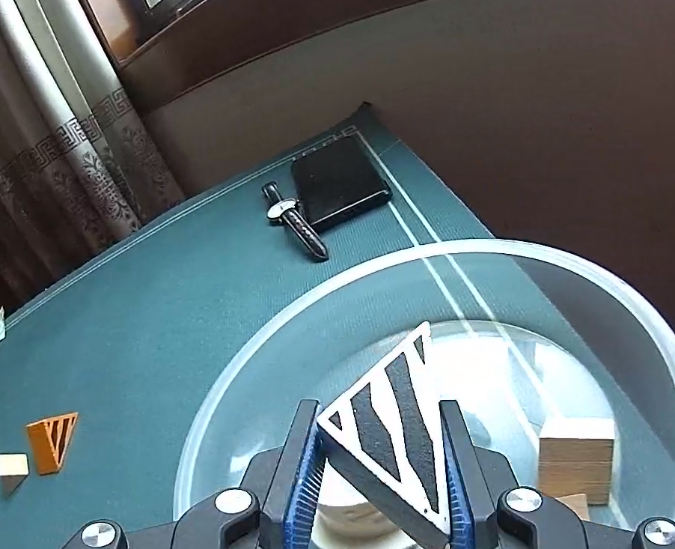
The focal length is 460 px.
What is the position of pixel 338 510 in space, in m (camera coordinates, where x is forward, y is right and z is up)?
(0.146, -0.001, -0.082)

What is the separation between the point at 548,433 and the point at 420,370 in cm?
8.0

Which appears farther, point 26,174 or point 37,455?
point 26,174

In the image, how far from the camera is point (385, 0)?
43.7 cm

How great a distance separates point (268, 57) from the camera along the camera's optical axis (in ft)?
1.85

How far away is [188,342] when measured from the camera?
1.117ft

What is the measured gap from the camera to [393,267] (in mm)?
253

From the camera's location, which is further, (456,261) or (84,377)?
(84,377)

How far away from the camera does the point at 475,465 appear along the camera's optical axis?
86 millimetres

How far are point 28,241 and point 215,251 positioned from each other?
2.331 ft

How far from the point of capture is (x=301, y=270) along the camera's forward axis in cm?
34.7

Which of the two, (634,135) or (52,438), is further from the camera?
(634,135)

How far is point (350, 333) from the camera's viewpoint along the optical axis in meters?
0.26

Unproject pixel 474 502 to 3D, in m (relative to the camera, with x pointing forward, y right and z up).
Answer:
(0.075, 0.025, -0.042)

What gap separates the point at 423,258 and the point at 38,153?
812 millimetres

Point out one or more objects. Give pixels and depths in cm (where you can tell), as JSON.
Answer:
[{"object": "clear bowl", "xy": [673, 366]}, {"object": "striped wedge", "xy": [392, 441], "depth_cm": 9.7}]

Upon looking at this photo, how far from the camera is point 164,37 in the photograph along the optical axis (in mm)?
613

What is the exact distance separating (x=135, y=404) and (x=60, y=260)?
0.76 metres
